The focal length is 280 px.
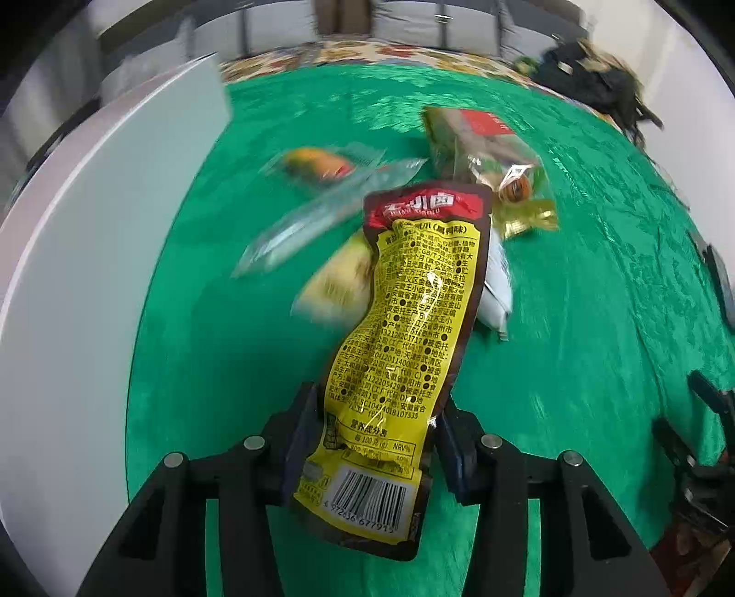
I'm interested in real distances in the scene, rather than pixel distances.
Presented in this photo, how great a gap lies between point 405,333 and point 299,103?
33.8cm

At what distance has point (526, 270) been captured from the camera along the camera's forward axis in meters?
0.169

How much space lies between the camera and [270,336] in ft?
0.479

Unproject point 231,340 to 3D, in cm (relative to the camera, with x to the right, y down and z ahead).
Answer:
(-7.8, 1.4, 14.4)

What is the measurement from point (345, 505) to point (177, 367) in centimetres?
12.5

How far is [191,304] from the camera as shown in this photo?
0.503ft

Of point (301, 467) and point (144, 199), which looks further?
point (144, 199)

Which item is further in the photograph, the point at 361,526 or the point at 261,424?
the point at 261,424

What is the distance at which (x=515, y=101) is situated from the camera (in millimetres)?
320

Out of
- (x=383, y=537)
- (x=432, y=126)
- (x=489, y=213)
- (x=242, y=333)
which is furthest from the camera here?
(x=432, y=126)

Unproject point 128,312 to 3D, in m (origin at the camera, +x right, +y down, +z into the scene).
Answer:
(-0.152, -0.002, 0.128)

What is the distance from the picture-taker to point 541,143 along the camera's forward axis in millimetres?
257

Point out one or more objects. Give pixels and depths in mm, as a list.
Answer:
- barcode (367, 498): 77 mm
- yellow snack packet (404, 348): 99 mm

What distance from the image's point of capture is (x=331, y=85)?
304 mm

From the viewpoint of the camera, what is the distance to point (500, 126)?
6.17 inches

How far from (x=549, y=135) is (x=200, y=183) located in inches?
16.73

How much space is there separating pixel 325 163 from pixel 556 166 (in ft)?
0.829

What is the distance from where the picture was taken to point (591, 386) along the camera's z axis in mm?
135
